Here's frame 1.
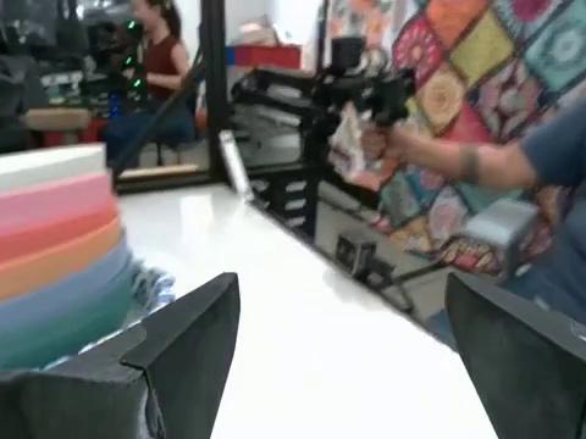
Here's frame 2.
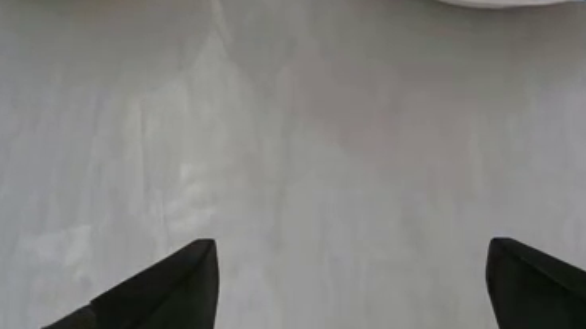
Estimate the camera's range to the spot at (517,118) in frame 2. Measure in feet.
about 0.8 feet
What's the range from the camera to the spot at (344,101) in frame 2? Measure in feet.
about 0.8 feet
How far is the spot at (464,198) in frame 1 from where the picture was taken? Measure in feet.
about 8.6 feet
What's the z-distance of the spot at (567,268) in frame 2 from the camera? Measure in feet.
about 0.3 feet
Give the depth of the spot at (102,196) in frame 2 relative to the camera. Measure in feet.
about 0.7 feet
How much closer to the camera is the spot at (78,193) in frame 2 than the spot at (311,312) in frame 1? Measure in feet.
0.6 feet
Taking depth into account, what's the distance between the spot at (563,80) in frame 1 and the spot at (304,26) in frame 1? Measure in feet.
about 8.1 feet
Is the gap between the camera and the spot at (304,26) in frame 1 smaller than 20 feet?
yes
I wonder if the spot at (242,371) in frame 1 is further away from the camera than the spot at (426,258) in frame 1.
no
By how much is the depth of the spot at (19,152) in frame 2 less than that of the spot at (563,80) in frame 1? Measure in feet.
5.7 feet
